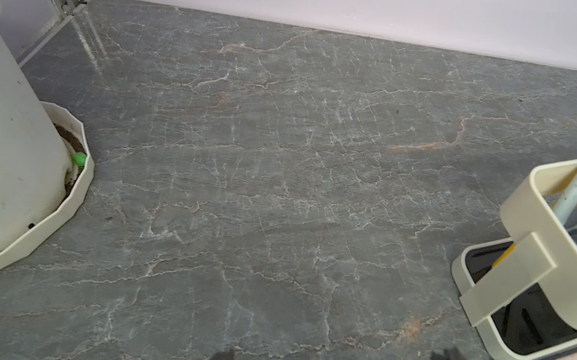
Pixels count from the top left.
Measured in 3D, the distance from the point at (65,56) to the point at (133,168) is 0.188 m.
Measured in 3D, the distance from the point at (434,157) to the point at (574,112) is 0.214 m.
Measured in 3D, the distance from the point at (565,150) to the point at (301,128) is 0.292 m.
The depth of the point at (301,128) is 0.352 m.
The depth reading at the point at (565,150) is 0.341 m.
